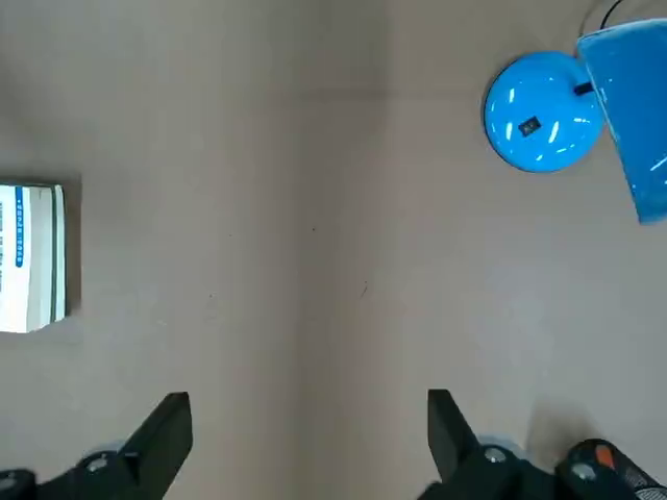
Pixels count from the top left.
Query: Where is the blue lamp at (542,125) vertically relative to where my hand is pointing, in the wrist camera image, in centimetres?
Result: up by 16.4 cm
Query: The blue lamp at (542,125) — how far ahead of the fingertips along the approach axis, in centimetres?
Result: roughly 33.0 cm
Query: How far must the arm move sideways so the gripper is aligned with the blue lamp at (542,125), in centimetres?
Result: right by 24.7 cm
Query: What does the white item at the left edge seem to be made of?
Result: Paper or card
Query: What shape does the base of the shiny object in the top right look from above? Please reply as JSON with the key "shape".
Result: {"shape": "round"}
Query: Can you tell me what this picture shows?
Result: Looking down on a plain beige-grey surface, you can see a glossy blue object that looks like a desk lamp at the top right, a white book-like item or box at the left edge, and black gripper fingers at the bottom.
